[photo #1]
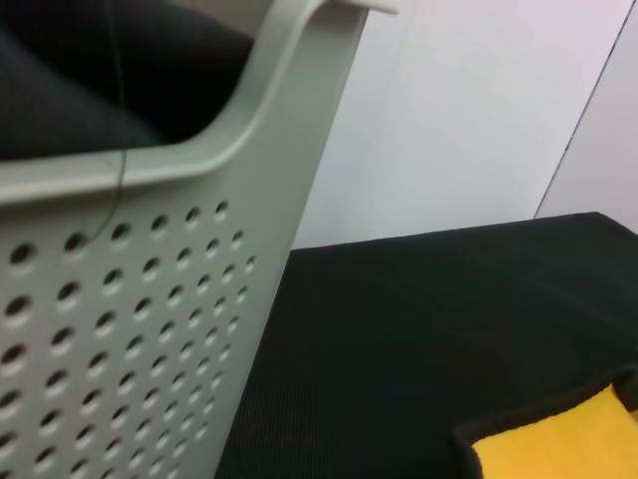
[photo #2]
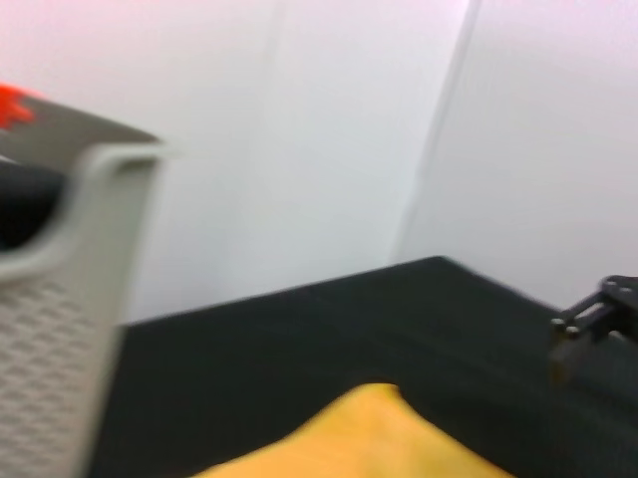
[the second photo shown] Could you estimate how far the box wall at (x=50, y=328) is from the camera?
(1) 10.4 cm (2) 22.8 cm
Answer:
(2) 22.8 cm
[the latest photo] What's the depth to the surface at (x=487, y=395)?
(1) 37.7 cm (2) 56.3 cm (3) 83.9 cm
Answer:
(2) 56.3 cm
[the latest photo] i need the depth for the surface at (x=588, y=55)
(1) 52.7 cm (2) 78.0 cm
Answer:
(2) 78.0 cm
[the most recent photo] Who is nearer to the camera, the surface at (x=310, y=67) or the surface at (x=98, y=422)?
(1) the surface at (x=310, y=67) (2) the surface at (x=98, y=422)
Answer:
(2) the surface at (x=98, y=422)
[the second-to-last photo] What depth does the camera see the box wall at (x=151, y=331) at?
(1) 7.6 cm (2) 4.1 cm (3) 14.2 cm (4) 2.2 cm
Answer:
(3) 14.2 cm
